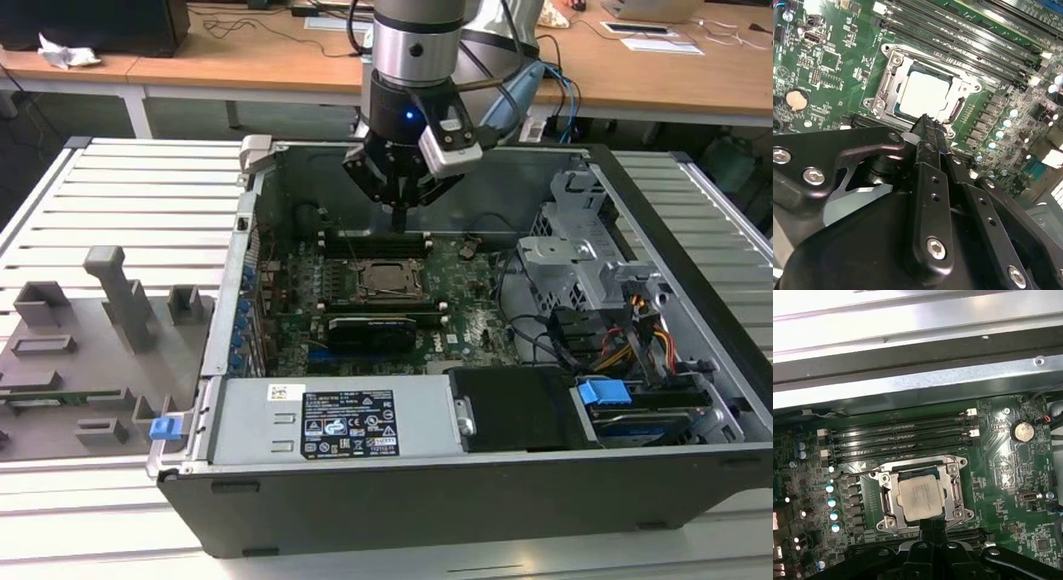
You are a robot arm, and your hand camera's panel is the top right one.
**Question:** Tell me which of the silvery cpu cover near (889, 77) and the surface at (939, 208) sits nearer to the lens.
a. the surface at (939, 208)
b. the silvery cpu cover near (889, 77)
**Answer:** a

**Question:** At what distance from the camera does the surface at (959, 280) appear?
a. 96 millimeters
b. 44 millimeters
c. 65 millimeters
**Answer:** c

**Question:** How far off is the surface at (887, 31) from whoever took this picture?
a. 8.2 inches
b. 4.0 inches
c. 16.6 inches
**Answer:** a

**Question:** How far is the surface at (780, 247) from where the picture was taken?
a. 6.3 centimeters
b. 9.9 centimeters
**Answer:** a

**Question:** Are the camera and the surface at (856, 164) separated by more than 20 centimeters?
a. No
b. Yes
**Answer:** a

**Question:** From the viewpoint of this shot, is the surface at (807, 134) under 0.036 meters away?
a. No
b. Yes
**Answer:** a

